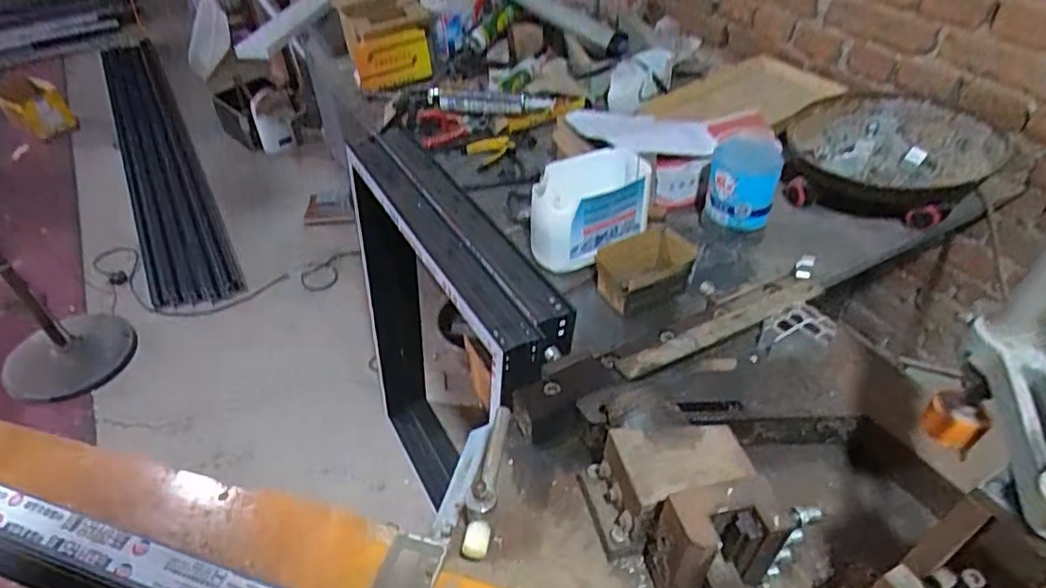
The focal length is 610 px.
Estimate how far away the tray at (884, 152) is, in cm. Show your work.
Opposite edges: (782, 131), (999, 171)
Actual size across the view ≈ 39.8 cm
Size in pixels = √((999 − 782)² + (171 − 131)²) = 221 px
Depth = focal length × actual size / size in pixels = 610 × 39.8 / 221 = 109.9 cm
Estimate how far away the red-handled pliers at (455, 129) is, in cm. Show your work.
Opposite edges: (418, 128), (484, 128)
Actual size across the view ≈ 16.4 cm
Size in pixels = 484 − 418 = 66 px
Depth = focal length × actual size / size in pixels = 610 × 16.4 / 66 = 151.6 cm
